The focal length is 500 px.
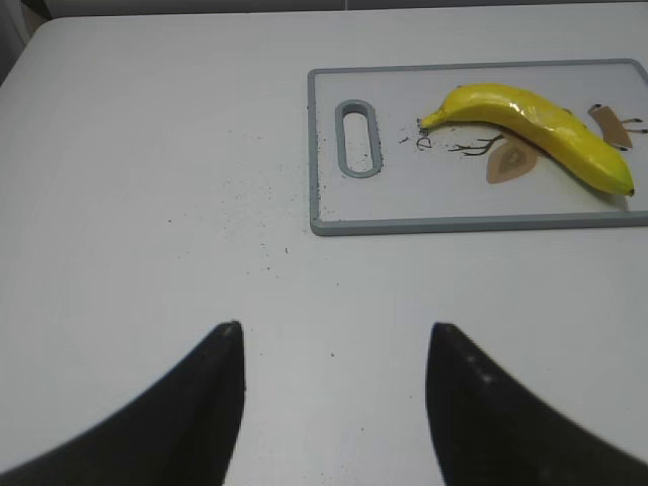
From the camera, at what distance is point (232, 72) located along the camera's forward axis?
56.5 centimetres

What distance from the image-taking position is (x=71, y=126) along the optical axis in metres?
0.52

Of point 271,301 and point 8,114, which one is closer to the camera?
point 271,301

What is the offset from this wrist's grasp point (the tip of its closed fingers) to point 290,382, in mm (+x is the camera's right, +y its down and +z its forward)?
(-27, 73, 221)

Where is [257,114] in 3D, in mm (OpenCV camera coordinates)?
(-72, -119, 517)

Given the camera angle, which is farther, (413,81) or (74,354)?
(413,81)

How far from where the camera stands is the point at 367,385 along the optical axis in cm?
33.6

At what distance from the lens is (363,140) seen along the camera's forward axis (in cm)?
48.0

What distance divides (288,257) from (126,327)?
0.13m

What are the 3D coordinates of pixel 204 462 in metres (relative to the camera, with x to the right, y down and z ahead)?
(-0.022, 0.041, 0.089)

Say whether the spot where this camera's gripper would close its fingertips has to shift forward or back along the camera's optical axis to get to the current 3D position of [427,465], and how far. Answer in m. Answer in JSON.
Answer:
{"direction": "forward", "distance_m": 0.184}

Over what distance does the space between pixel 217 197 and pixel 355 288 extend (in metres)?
0.16

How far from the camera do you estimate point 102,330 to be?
0.37m

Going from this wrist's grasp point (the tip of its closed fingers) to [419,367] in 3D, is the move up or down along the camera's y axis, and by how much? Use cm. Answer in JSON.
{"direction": "down", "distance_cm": 6.3}

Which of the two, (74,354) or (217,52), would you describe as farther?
(217,52)

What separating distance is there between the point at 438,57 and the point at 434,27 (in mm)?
60

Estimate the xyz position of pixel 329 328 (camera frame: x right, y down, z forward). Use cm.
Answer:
(0.2, 7.3, 36.4)

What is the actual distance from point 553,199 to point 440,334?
35.3cm

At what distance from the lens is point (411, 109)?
50.2 centimetres

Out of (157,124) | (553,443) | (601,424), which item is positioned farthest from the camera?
(157,124)

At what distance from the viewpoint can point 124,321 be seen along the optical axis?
1.235 ft

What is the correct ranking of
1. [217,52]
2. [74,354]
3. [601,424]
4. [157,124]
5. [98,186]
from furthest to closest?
[217,52] → [157,124] → [98,186] → [74,354] → [601,424]

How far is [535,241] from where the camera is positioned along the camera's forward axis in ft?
1.32

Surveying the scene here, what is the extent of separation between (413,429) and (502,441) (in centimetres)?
26.4

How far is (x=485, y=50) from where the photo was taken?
56.4 centimetres

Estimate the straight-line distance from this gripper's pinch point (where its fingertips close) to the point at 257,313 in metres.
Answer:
0.26

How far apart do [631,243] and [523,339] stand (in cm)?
13.0
